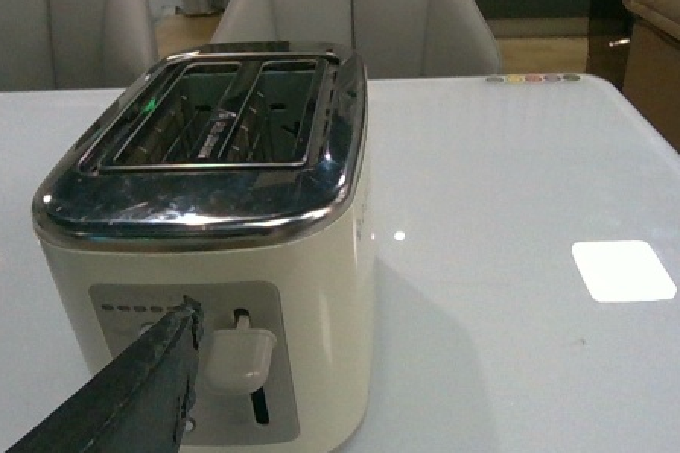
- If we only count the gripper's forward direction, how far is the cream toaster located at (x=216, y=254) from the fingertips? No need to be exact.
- 5 in
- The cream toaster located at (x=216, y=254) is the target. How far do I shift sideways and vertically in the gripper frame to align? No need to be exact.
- left: 3 in / down: 3 in
